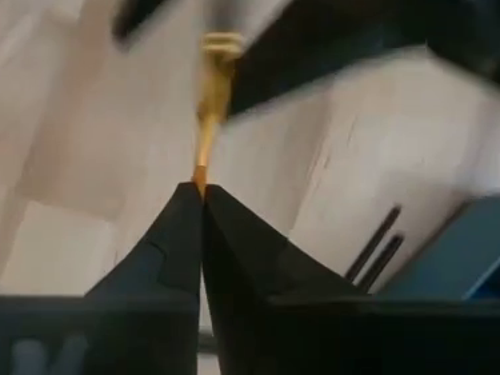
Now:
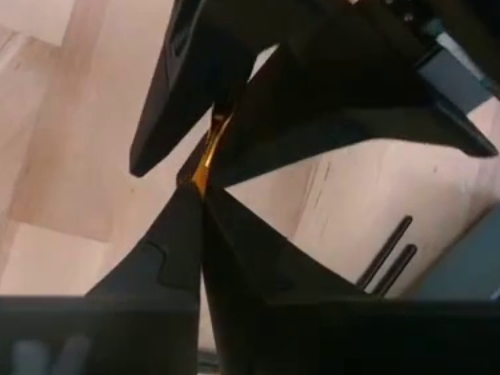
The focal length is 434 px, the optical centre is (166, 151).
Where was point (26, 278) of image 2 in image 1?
[32, 256]
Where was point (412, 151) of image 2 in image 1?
[404, 145]
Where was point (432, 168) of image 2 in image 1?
[420, 162]
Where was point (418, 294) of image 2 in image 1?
[402, 284]
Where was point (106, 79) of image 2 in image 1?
[121, 57]
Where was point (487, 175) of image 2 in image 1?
[466, 170]
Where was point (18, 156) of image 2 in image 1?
[29, 132]
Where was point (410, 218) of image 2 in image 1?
[398, 208]
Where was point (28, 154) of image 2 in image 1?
[40, 129]
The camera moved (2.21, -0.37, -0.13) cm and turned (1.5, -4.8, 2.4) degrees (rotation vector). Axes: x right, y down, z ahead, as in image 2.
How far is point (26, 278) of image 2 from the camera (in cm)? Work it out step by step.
Match in image 1: (32, 256)
Lens distortion: small
Without the rotation = (32, 256) rotated by (-1.5, 4.8, -2.4) degrees = (75, 270)
Parallax in x = 75 - 26 = 49 px
Pixels from centre = 75 - 166 = -91 px
Depth = (focal length * move right - pixels from centre * move ahead) / parallax = (434 * 2.21 - (-91) * (-0.13)) / 49 = (959.14 - 11.83) / 49 = 947.31 / 49 = 19.3 cm
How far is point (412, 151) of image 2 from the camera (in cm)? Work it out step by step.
Match in image 1: (404, 145)
Lens distortion: small
Without the rotation = (404, 145) rotated by (-1.5, 4.8, -2.4) degrees = (453, 145)
Parallax in x = 453 - 412 = 41 px
Pixels from centre = 453 - 166 = 287 px
Depth = (focal length * move right - pixels from centre * move ahead) / parallax = (434 * 2.21 - 287 * (-0.13)) / 41 = (959.14 - (-37.31)) / 41 = 996.45 / 41 = 24.3 cm
